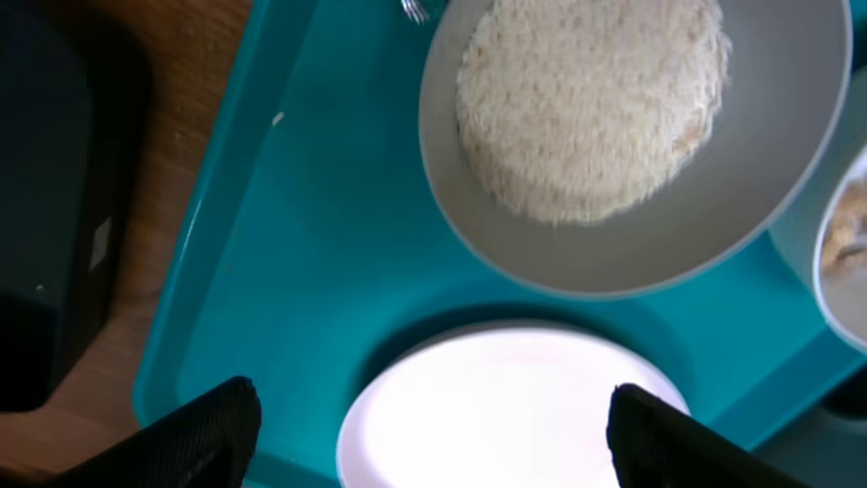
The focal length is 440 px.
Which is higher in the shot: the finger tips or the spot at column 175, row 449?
the finger tips

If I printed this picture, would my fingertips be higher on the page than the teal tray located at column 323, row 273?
no

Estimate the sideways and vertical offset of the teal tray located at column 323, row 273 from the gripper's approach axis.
52 millimetres to the left, 31 millimetres down

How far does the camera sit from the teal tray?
208 millimetres

